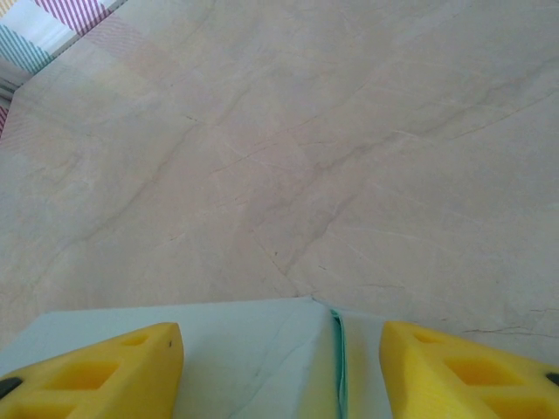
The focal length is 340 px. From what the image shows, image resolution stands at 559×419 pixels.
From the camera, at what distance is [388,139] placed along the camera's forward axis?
202 millimetres

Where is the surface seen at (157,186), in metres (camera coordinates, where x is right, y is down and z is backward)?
(-0.108, -0.022, -0.315)

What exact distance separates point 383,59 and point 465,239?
0.414 feet

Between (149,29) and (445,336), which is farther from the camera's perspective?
(149,29)

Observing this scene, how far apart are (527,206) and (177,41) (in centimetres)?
35.9

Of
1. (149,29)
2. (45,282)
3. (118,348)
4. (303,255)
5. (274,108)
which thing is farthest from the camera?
(149,29)

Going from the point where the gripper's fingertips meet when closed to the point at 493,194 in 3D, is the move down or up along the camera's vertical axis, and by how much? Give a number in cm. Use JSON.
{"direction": "up", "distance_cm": 4.3}

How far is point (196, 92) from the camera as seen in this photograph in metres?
0.323

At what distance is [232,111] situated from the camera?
28.6 centimetres

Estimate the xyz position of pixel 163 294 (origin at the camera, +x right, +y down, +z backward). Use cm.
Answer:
(-8.8, 6.6, -27.0)

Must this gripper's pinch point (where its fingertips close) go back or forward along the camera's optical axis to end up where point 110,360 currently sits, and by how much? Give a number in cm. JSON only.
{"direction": "back", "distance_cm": 2.1}

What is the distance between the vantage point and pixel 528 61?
17.2 cm

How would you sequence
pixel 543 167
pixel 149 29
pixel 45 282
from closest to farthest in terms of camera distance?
1. pixel 543 167
2. pixel 45 282
3. pixel 149 29

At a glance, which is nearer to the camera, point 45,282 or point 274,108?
point 274,108

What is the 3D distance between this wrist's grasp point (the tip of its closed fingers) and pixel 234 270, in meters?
0.147

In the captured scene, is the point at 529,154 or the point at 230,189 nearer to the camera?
the point at 529,154

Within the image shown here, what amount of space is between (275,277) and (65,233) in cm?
29.5

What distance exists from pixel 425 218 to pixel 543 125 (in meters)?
0.068

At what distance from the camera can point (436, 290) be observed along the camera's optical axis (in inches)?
6.50

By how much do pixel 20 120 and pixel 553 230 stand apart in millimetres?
745

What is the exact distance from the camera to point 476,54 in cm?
18.7

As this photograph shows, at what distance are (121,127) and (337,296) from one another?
317 millimetres

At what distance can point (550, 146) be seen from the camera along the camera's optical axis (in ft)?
0.512

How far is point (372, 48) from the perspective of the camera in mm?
227

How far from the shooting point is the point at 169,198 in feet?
0.983

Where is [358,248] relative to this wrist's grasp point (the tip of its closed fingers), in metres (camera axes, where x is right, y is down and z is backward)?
(0.045, -0.014, -0.100)

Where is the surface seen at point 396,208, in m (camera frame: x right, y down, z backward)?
(0.066, -0.001, -0.188)
